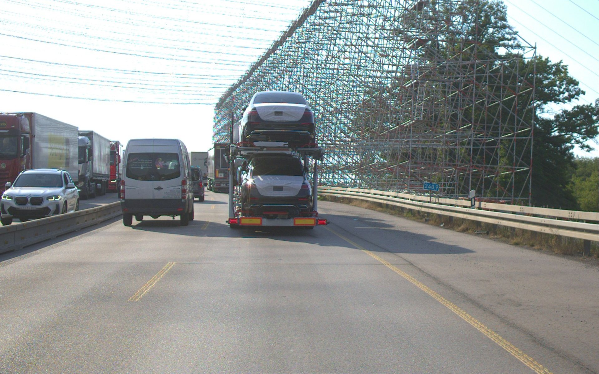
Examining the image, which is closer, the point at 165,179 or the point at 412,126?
the point at 165,179

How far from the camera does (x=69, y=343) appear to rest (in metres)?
9.48

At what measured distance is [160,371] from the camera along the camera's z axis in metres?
8.24

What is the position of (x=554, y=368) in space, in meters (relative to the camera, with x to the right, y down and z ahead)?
(2.06, 1.48, 8.59)

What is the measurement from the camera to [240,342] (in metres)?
9.86

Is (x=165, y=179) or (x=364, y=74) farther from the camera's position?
(x=364, y=74)

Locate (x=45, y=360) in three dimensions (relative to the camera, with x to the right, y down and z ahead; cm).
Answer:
(-205, 143, 869)

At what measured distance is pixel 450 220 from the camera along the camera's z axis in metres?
34.6

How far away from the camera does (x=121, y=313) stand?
11644 mm

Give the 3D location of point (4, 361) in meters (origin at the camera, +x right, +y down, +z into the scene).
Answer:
(-2.36, 1.43, 8.63)

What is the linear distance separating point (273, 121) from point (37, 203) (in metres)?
8.70

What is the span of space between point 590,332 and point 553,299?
274 cm

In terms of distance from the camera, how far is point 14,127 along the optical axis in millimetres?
40750

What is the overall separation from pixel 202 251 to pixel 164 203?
9.87 meters

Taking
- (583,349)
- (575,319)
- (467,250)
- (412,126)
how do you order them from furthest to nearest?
(412,126) → (467,250) → (575,319) → (583,349)

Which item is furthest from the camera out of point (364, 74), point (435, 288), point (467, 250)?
point (364, 74)

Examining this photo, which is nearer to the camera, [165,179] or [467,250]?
[467,250]

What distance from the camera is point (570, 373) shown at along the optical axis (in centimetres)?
833

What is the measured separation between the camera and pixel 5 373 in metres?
8.08

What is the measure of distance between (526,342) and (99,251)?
12.6 m

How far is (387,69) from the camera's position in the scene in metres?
65.6

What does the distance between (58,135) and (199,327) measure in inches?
1470

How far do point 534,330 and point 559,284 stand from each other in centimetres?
478
